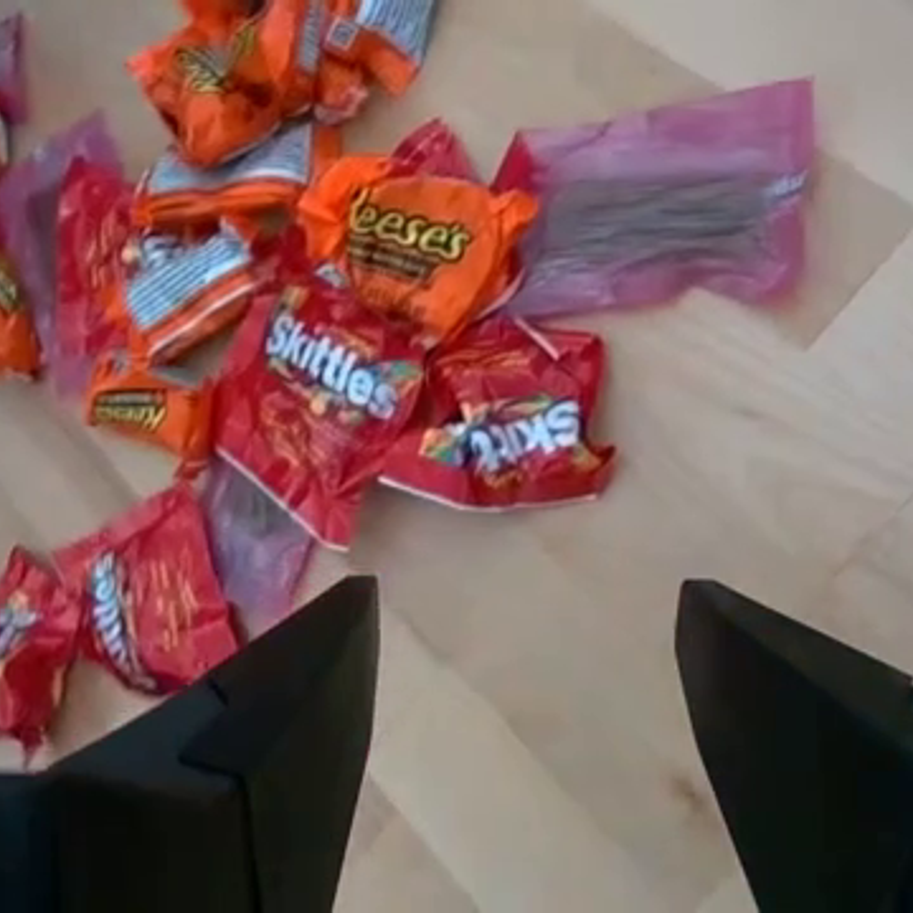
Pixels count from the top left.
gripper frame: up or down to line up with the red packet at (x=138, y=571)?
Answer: Move down.
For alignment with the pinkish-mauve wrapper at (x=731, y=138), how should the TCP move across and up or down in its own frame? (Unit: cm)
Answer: It's 6.9 cm right and 6.0 cm up.
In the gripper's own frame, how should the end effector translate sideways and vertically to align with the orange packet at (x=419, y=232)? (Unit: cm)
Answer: Shift 2.2 cm left and 3.4 cm up.
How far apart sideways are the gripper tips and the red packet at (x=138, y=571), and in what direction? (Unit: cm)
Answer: About 12.7 cm left.
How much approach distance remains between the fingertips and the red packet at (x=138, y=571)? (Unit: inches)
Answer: Still 6.6 in.
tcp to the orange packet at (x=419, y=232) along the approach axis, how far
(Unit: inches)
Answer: Looks like 6.3 in.
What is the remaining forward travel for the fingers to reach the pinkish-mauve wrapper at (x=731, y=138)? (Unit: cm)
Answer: About 16.1 cm, forward only.
